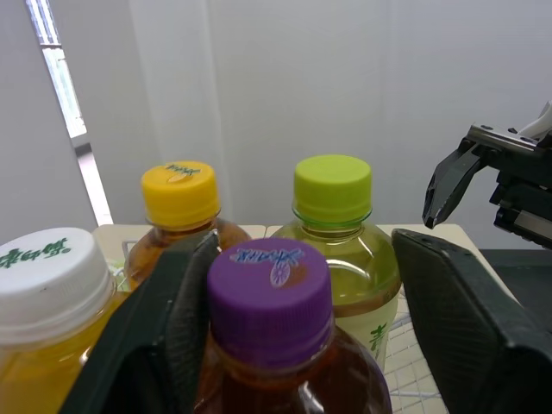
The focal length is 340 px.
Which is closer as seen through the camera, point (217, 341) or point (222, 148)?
point (217, 341)

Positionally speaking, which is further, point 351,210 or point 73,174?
point 73,174

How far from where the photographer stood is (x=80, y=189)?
3.093ft

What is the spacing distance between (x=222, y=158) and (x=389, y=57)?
50.6 centimetres

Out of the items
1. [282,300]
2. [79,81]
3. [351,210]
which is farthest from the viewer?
[79,81]

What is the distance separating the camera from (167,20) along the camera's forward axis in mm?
782

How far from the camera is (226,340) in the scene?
7.2 centimetres

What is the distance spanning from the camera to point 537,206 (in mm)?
174

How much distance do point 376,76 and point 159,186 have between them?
0.866 meters

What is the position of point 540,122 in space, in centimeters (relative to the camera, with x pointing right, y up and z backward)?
(13.6, 4.3, -17.4)

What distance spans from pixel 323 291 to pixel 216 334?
2.6 centimetres

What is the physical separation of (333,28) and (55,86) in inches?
27.57

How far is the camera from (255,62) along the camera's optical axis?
33.51 inches

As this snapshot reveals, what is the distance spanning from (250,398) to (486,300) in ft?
0.172

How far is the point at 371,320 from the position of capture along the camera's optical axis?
0.435ft

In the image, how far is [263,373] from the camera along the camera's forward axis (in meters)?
0.072

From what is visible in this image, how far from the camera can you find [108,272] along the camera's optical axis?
3.42 inches

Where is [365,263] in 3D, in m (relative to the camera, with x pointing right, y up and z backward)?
(0.034, -0.022, -0.131)

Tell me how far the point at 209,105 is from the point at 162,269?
2.797ft

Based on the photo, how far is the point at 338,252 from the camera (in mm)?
131

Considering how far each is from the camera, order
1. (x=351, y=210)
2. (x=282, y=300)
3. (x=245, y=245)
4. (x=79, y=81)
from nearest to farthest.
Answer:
(x=282, y=300) < (x=245, y=245) < (x=351, y=210) < (x=79, y=81)

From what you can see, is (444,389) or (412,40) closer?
(444,389)

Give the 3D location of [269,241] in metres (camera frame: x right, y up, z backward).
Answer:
(-0.002, -0.009, -0.091)
